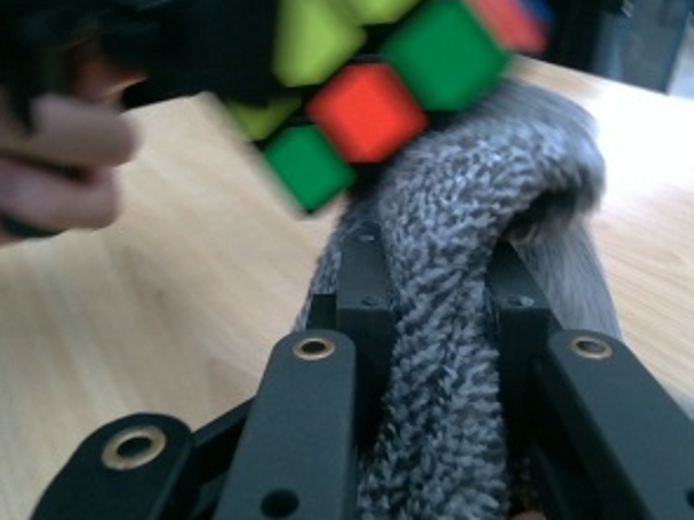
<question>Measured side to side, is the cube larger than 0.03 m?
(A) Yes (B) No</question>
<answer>(B) No</answer>
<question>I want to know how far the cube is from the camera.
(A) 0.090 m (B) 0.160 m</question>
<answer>(A) 0.090 m</answer>
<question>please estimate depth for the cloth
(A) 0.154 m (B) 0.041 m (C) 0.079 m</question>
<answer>(C) 0.079 m</answer>
